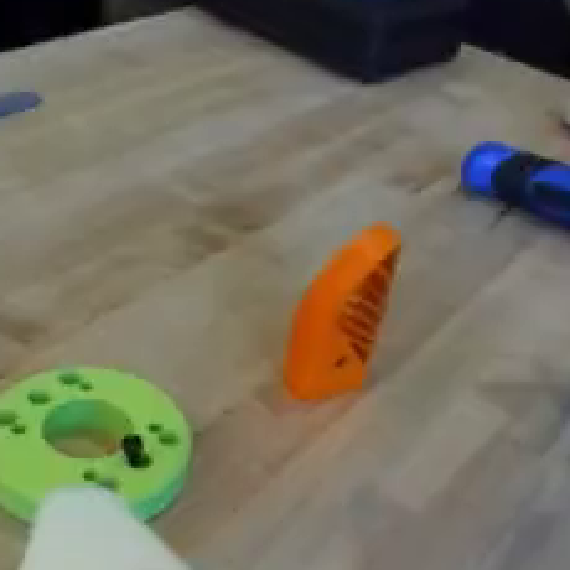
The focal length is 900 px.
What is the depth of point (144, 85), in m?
0.74
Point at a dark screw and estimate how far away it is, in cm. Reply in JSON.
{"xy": [140, 449], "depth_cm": 37.6}
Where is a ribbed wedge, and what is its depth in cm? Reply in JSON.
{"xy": [343, 315], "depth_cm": 42.6}
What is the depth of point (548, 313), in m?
0.56
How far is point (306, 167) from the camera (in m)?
0.67
